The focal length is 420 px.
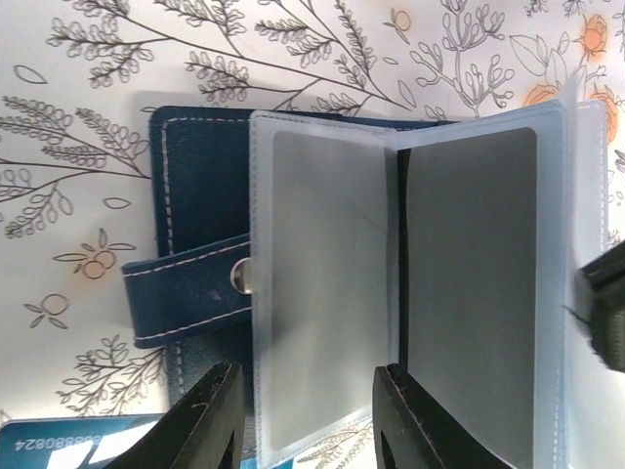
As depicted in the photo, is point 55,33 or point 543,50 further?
point 543,50

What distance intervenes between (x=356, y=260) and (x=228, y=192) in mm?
43

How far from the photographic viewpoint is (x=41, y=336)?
107 mm

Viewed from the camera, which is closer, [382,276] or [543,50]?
[382,276]

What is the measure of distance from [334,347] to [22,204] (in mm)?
91

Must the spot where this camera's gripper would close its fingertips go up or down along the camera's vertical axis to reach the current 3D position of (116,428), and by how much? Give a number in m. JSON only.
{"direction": "down", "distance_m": 0.020}

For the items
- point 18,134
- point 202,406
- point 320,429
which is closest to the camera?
point 202,406

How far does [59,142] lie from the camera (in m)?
0.11

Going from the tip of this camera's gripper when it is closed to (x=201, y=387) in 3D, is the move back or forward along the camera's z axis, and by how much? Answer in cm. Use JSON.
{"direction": "back", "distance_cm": 1.8}

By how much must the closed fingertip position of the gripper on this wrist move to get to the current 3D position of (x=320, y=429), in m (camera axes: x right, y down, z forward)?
(0.003, 0.023, 0.029)

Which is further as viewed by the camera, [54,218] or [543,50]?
[543,50]

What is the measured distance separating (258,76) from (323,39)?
27mm

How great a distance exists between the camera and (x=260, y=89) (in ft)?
0.43

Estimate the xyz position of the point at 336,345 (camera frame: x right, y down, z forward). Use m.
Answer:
(0.007, 0.033, 0.124)

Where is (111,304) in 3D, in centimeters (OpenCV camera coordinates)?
(-5.5, 1.9, 11.5)

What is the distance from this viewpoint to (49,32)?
0.10m

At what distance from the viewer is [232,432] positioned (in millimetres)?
90

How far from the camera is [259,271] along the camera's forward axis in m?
0.11

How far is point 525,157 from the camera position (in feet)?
0.32

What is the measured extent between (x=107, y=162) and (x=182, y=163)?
0.065 feet

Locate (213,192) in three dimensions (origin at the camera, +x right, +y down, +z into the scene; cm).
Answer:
(-2.8, -1.2, 11.7)

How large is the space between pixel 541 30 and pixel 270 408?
0.19 m

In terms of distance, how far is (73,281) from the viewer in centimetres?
11.0

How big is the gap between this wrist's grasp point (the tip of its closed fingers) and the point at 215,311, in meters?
0.03

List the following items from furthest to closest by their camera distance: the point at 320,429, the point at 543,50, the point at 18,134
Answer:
the point at 543,50 → the point at 320,429 → the point at 18,134

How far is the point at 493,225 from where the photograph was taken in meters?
0.10

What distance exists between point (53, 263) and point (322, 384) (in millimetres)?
80
